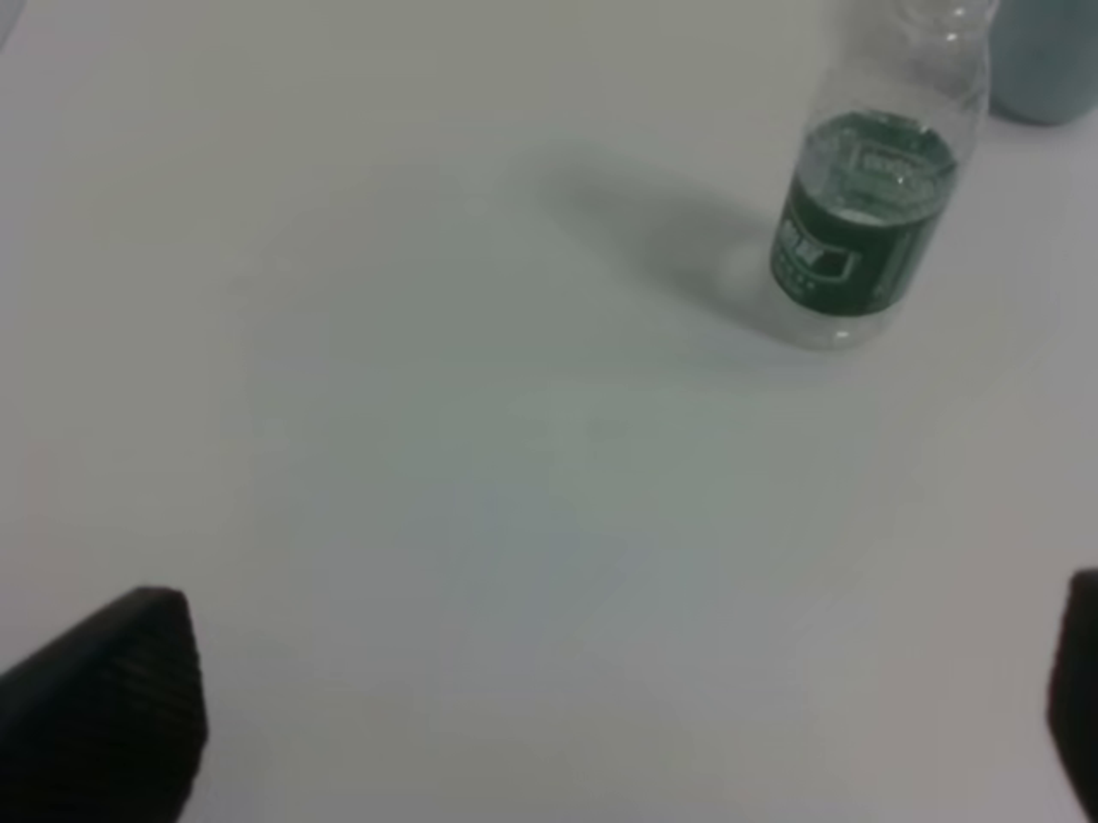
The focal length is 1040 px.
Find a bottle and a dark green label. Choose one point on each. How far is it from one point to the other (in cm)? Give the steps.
Bottle: pixel (901, 107), depth ≈ 32.9 cm
Dark green label: pixel (875, 179), depth ≈ 34.2 cm
Gap across the image ≈ 2.0 cm
Depth gap = 34.2 − 32.9 = 1.3 cm
Straight-line distance = √(gap across the image² + depth gap²) = √(2.0² + 1.3²) = 2.4 cm
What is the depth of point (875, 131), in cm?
33.5
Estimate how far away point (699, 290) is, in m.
0.440
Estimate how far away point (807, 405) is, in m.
0.406
